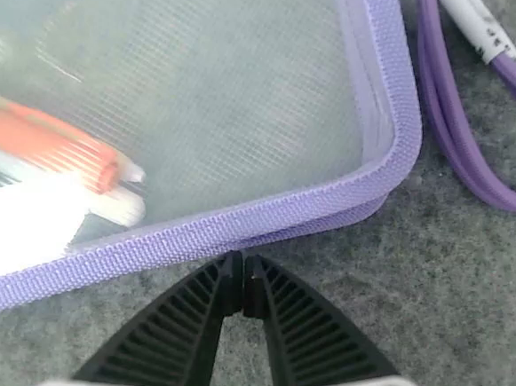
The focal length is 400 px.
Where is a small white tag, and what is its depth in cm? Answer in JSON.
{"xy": [469, 12], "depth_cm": 15.1}
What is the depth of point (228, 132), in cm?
14.5
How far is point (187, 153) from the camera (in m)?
0.143
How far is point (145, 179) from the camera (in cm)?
14.3
